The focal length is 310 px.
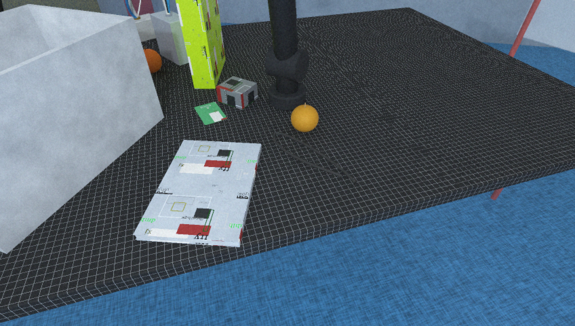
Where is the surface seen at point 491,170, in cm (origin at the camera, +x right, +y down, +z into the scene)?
(38.6, 1.5, 59.1)

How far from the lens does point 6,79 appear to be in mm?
408

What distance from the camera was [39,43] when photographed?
0.670 meters

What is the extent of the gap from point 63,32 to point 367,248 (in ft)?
4.271

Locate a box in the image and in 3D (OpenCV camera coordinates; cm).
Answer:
[237, 92], at (-11.6, -16.3, 72.8)

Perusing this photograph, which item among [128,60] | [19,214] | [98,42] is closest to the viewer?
[19,214]

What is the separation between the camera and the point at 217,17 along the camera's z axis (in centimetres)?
86.2

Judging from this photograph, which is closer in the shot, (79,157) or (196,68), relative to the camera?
(79,157)

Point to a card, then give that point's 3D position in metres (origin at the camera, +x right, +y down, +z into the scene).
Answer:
[210, 113], at (-0.182, -0.118, 0.739)

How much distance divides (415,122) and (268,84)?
38.9cm

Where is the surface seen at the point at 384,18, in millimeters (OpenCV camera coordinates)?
(391, -584, 1268)

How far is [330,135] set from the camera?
674mm

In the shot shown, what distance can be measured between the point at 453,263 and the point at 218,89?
48.53 inches

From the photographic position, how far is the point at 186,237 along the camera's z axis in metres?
0.463

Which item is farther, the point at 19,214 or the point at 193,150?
the point at 193,150

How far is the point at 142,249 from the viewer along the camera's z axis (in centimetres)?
46.2

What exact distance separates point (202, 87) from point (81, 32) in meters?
0.279

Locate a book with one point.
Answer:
(203, 195)

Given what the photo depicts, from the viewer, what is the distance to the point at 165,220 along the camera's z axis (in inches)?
19.14

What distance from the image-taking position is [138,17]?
3.454 feet
